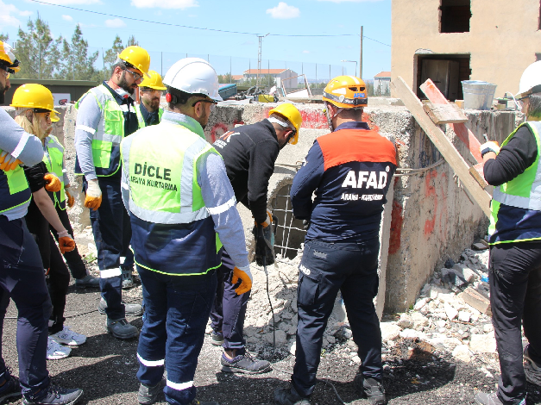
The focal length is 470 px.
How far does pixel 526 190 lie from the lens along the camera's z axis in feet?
9.33

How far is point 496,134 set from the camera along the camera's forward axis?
20.0ft

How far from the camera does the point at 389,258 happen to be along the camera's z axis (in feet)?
13.6

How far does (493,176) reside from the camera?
2813mm

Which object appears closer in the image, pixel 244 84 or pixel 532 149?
pixel 532 149

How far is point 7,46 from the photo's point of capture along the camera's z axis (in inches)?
109

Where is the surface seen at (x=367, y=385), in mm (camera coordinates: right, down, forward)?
(626, 1189, 3076)

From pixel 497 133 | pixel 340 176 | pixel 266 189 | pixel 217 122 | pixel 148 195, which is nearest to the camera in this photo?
pixel 148 195

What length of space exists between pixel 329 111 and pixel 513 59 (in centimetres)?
1457

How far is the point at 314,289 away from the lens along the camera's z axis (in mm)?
2885

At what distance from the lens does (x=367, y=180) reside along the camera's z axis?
111 inches

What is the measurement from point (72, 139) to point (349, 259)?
4.70 m

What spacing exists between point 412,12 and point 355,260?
608 inches

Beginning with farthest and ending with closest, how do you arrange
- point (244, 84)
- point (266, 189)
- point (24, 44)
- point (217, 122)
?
point (244, 84)
point (24, 44)
point (217, 122)
point (266, 189)

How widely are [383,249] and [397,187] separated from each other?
1.78 ft

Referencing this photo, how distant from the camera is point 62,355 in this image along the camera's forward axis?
11.5ft

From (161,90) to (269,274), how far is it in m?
2.03

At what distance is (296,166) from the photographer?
4515 mm

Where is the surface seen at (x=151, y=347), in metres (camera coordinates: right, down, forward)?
(-0.65, 0.80, 2.60)

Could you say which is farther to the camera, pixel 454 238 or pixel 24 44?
pixel 24 44

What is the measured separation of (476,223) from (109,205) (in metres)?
4.62

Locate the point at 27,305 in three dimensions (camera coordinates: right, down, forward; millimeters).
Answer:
(-1404, 595, 2740)

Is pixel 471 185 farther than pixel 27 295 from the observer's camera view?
Yes
